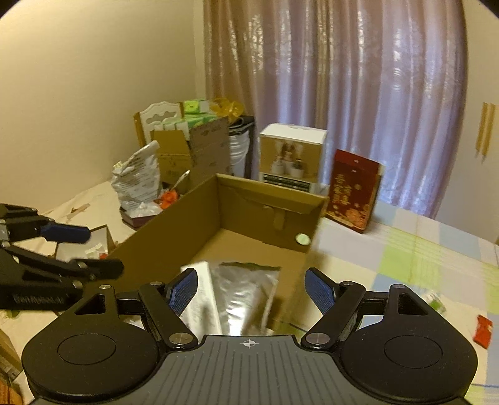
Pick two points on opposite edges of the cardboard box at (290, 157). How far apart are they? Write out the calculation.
Real size ≈ 12.6 cm
Edges: (260, 154), (320, 160)
Apparent size = √((320 − 260)² + (160 − 154)²) = 60 px
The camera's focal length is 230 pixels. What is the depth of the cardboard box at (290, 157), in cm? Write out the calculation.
Distance = focal length × real size / apparent size = 230 × 12.6 / 60 = 48.3 cm
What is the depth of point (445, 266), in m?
0.362
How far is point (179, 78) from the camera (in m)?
1.585
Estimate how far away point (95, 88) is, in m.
1.071
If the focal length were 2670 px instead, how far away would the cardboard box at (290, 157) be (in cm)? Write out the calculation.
Distance = focal length × real size / apparent size = 2670 × 12.6 / 60 = 560.7 cm
